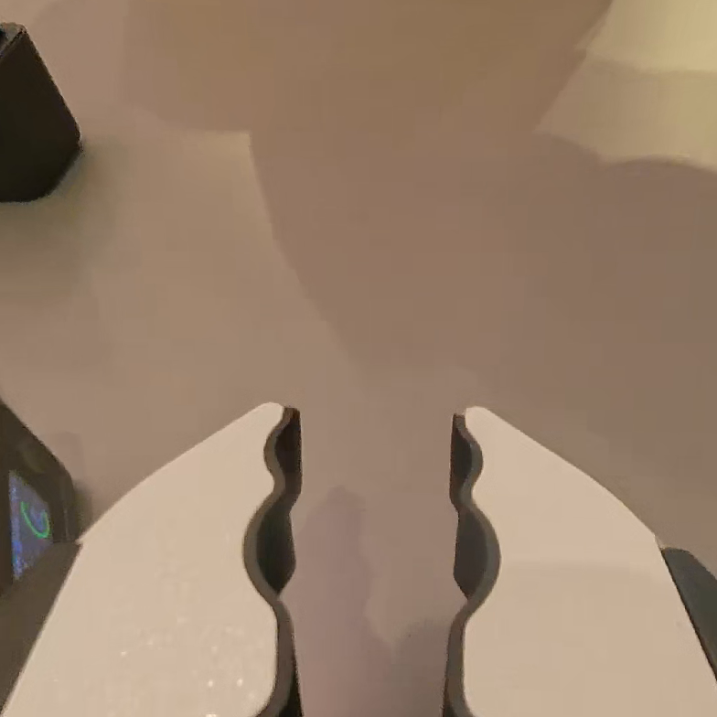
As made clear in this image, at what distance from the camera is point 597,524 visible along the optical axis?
94 millimetres

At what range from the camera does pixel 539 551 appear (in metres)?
0.089

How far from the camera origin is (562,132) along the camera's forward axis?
286mm

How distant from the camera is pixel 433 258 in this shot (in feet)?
0.835

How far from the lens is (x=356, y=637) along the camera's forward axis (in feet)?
0.555

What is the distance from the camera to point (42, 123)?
317mm

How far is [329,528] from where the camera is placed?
0.628ft
